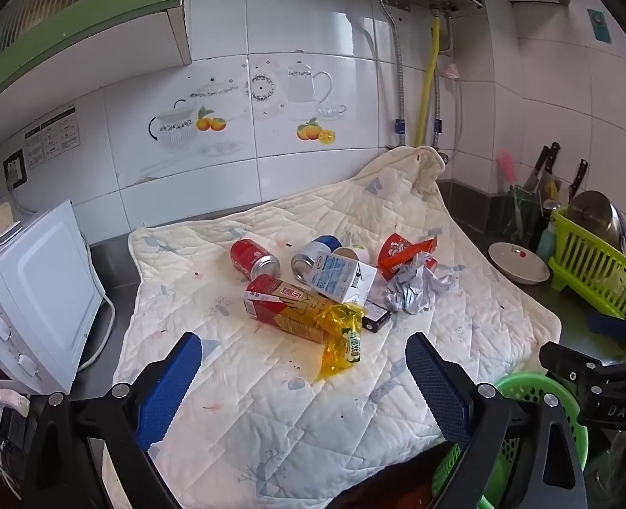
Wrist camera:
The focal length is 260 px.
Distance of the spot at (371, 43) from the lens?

Around 509 mm.

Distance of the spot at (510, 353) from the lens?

Around 315 mm.

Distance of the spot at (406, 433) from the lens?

Around 246 mm.

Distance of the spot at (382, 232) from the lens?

Around 601 mm.

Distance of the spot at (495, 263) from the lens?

Around 510 mm.

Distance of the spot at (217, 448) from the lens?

Around 229 mm.

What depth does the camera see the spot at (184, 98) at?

About 436 mm from the camera.

